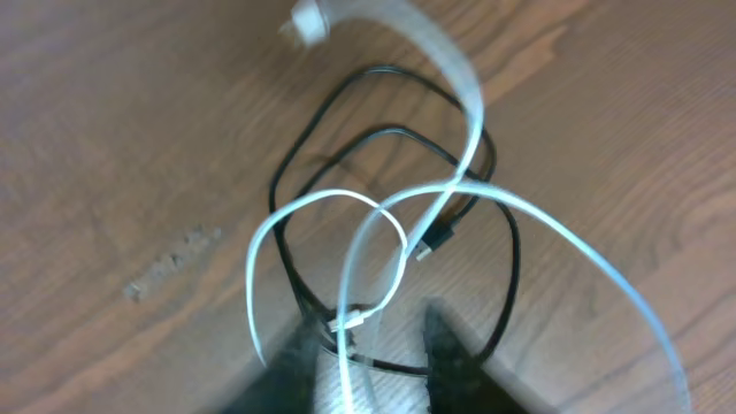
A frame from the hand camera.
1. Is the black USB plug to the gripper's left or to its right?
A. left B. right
B. right
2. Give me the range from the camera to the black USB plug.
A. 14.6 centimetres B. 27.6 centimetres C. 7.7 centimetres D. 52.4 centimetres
B. 27.6 centimetres
